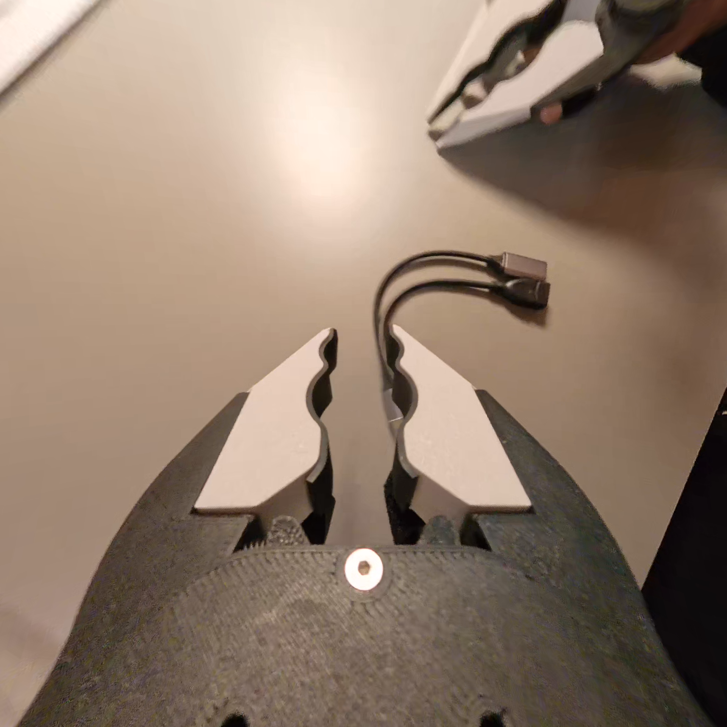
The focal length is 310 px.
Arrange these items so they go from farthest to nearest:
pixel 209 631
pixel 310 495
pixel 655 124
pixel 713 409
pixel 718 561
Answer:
pixel 655 124
pixel 713 409
pixel 718 561
pixel 310 495
pixel 209 631

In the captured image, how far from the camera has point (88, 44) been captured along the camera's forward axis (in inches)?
9.54

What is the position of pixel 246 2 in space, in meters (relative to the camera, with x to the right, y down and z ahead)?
(-0.098, -0.303, 0.256)

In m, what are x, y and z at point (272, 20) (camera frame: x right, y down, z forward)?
(-0.076, -0.286, 0.254)

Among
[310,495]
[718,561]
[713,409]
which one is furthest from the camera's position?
[713,409]

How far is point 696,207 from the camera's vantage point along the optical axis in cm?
24.3

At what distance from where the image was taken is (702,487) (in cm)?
21.2

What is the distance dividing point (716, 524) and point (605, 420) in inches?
3.55

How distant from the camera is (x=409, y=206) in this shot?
233mm

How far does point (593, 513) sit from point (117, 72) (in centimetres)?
39.6

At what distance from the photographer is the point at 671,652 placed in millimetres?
191

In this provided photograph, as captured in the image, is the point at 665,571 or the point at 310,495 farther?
the point at 665,571

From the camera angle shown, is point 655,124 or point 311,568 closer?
point 311,568

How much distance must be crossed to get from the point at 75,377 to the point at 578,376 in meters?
0.345

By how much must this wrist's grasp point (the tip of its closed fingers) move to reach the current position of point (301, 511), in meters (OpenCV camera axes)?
(-0.015, 0.051, -0.081)

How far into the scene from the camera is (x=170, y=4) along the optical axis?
25.2 cm

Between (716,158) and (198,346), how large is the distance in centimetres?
43.5

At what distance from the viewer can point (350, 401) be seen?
209mm

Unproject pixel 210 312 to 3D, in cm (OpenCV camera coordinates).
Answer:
(-10.7, -3.6, 21.4)

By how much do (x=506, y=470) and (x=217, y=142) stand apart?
0.293 metres

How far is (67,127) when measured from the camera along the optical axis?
231 millimetres

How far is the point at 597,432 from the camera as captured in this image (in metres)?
0.212

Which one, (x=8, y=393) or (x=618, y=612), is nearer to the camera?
(x=618, y=612)

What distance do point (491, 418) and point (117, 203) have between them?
28.8 centimetres

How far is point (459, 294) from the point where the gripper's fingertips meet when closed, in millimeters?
106

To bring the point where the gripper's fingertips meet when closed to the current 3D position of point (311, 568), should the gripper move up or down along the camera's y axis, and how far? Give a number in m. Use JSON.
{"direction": "down", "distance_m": 0.050}

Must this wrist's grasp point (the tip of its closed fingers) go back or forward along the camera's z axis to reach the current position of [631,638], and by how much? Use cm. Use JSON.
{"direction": "back", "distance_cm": 10.6}
